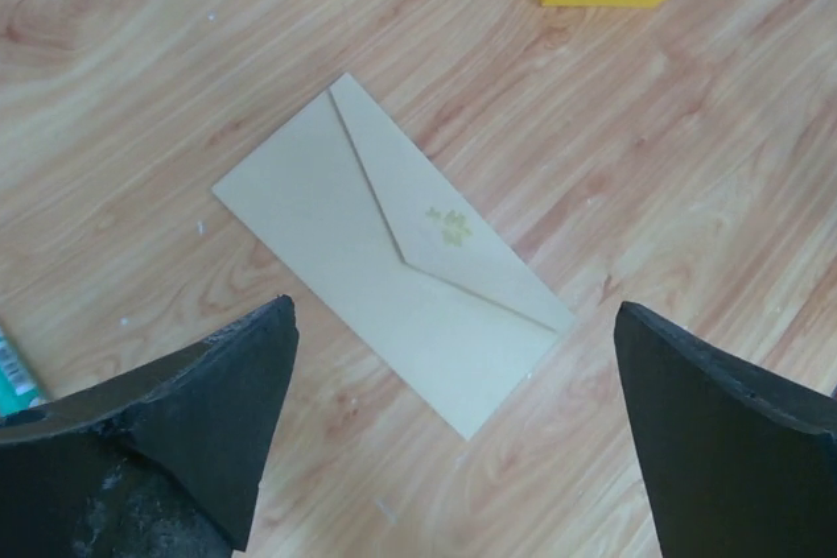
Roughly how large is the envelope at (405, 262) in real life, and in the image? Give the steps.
Physical size ≈ 21.9 cm
Edges: (278, 130), (519, 380)
Size in the image = √((519 − 278)² + (380 − 130)²) = 347 px
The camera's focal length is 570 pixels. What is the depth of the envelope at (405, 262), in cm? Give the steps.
Distance = focal length × physical size / size in the image = 570 × 21.9 / 347 = 36.0 cm
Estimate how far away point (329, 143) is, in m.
0.351
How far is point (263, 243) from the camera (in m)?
0.336
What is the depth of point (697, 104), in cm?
44.1
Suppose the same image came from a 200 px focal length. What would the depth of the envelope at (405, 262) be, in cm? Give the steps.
Distance = focal length × physical size / size in the image = 200 × 21.9 / 347 = 12.6 cm
